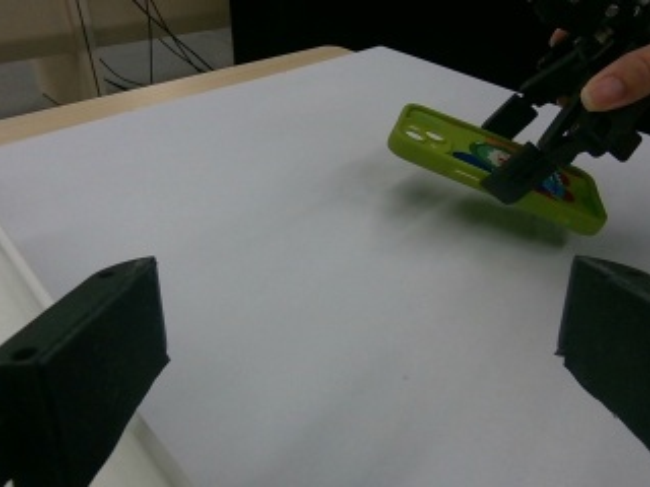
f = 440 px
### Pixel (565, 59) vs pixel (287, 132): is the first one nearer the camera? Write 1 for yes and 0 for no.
1

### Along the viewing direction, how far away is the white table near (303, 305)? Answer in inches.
The camera depth at the white table near (303, 305) is 10.1 inches.

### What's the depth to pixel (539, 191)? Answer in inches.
Relative to the camera, pixel (539, 191) sits at a depth of 11.2 inches.

